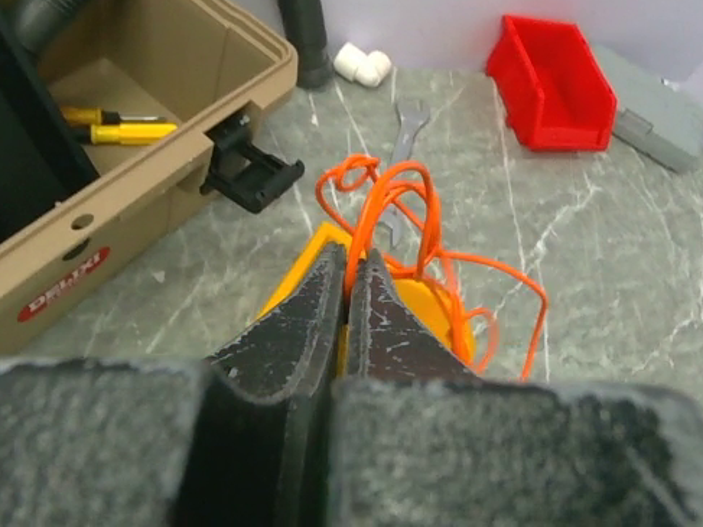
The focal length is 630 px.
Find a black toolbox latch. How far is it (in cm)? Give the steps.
Pixel: (250, 173)
Edges: (214, 146), (276, 197)
Span in the image = √((276 - 214)² + (197 - 146)²) = 80 px
True span ≈ 6.0 cm
Depth = focal length · true span / span in the image = 630 · 6.0 / 80 = 47.2 cm
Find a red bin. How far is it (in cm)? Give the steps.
Pixel: (560, 101)
Edges: (495, 83), (607, 83)
Span in the image = 607 - 495 = 112 px
True span ≈ 14.2 cm
Depth = focal length · true span / span in the image = 630 · 14.2 / 112 = 79.9 cm
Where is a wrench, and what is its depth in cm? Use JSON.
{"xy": [412, 109], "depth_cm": 76.5}
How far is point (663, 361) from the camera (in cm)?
67.5
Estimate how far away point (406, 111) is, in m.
0.759
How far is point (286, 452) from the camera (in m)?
0.051
